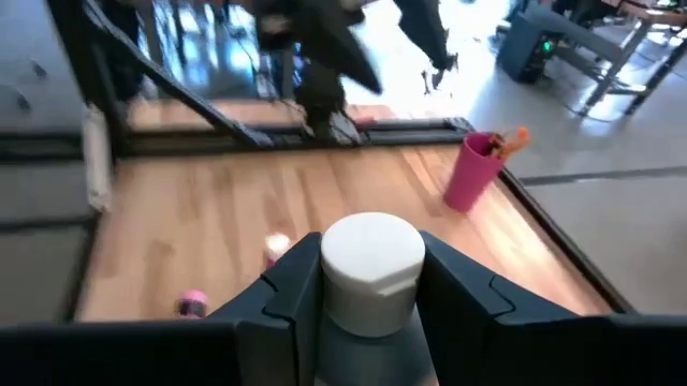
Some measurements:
Q1. Between the spot at pixel (50, 113) and the spot at pixel (329, 199), what's the distance? (Unit: cm)
A1. 212.3

Q2. Tell me the distance between the spot at pixel (309, 288) and the spot at pixel (402, 264). (Unit: cm)
A2. 2.4

Q3. How far is the spot at pixel (177, 282) from the spot at pixel (541, 113)? (Unit: cm)
A3. 321.1

Q4. What's the distance to the spot at pixel (50, 113) from the camera position? (Unit: cm)
A4. 193.4

Q5. How far is the spot at pixel (402, 264) from where the picture was taken? (Unit: cm)
A5. 8.6

